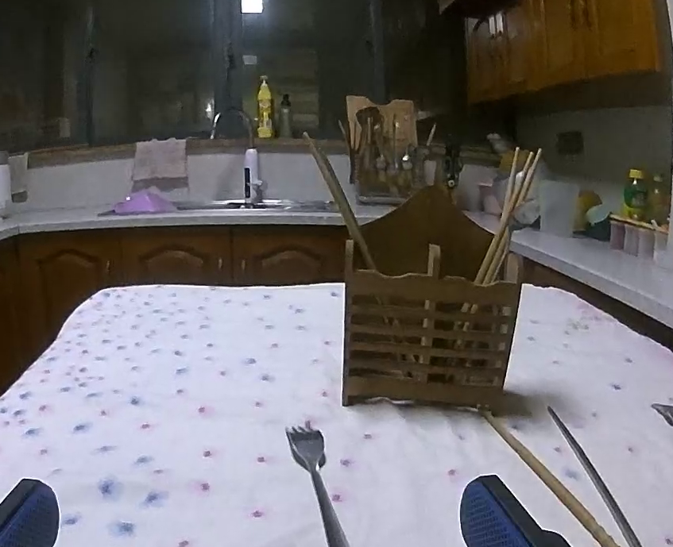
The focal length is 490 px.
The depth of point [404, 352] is 15.8 in.
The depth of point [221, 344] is 20.8 in.
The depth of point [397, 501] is 11.1 in.
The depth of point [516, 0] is 60.1 in.
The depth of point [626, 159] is 55.8 in.
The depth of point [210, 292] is 28.5 in.
